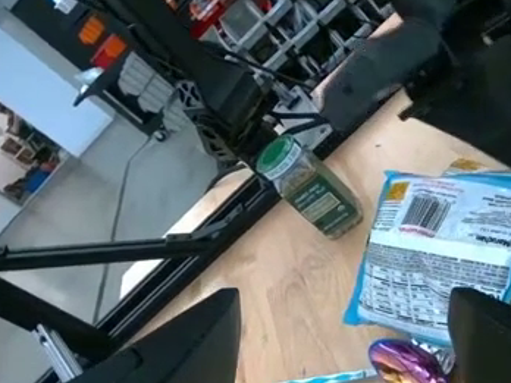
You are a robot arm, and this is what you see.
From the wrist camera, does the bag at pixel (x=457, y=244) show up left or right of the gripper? right
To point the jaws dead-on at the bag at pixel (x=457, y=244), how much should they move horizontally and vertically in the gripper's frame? right: 81 millimetres; down: 50 millimetres
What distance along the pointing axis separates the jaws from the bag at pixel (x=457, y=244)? 155 millimetres
